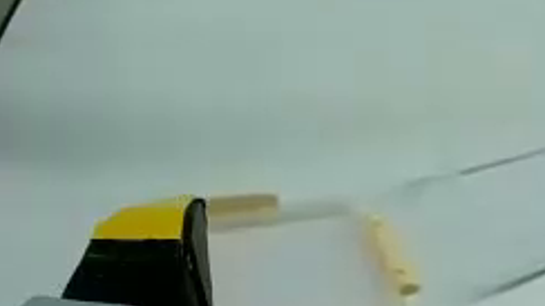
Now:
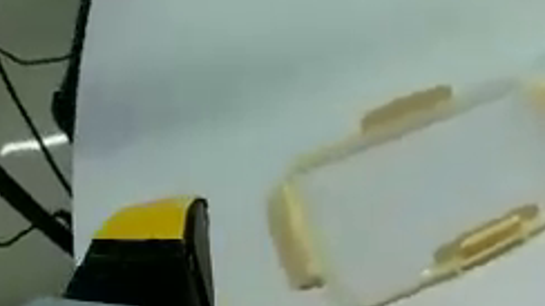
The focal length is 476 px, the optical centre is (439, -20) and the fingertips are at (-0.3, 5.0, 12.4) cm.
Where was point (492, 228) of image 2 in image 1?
out of view
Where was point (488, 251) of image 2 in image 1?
out of view
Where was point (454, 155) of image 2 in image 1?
[267, 260]
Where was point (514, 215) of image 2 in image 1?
out of view
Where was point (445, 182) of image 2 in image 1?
[251, 282]
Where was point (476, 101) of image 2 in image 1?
[301, 216]
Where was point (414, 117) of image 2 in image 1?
[236, 216]
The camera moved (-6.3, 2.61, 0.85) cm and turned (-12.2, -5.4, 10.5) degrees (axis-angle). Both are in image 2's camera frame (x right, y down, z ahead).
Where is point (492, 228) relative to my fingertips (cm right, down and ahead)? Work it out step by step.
Match in image 1: out of view, so can't triangulate
Estimated depth ≈ 21.5 cm
Right of the camera ≈ 2.7 cm
Down from the camera ≈ 12.5 cm
From the fingertips = (right, down, depth) - fingertips = (2.7, 12.5, 21.5) - (-0.3, 5.0, 12.4) = (3.0, 7.5, 9.1) cm
Would closing now pinch that exact spot? no
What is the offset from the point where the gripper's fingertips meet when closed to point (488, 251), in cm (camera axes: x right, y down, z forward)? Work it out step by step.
Match in image 1: out of view, so can't triangulate
Estimated depth ≈ 22.0 cm
Right of the camera ≈ 2.5 cm
Down from the camera ≈ 14.2 cm
From the fingertips = (right, down, depth) - fingertips = (2.5, 14.2, 22.0) - (-0.3, 5.0, 12.4) = (2.8, 9.2, 9.6) cm
Would closing now pinch that exact spot? no
